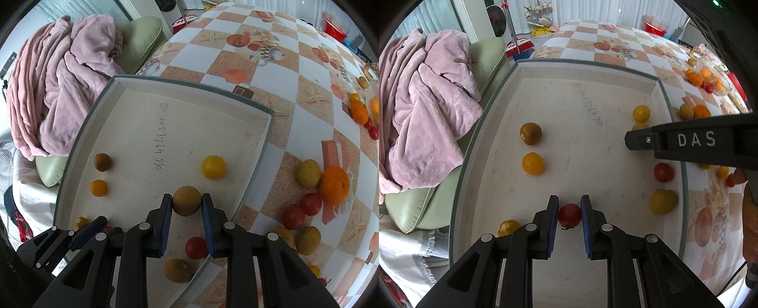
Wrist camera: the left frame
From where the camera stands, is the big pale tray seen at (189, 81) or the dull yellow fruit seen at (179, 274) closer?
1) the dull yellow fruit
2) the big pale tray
1
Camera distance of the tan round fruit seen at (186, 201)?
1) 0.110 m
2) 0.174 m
1
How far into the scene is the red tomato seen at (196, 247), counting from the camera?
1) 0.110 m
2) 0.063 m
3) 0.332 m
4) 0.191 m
1
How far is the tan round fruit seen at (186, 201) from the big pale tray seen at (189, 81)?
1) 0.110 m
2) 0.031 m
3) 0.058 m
1
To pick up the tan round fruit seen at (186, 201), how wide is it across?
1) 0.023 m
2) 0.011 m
1
